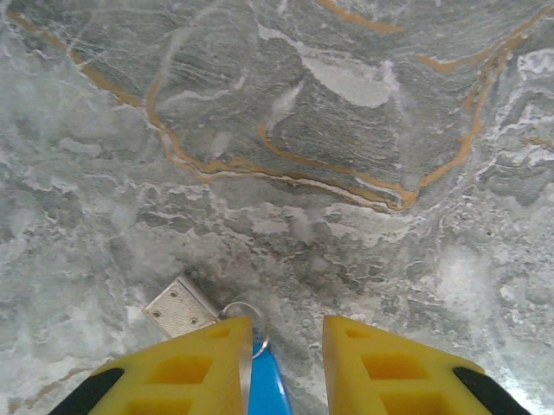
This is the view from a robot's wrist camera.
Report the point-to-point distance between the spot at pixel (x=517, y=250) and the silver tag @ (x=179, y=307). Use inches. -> about 4.1 in
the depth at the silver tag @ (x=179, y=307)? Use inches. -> about 4.2 in
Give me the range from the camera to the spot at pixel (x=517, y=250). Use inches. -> about 3.9 in
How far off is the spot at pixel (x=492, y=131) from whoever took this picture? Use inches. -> about 3.8 in
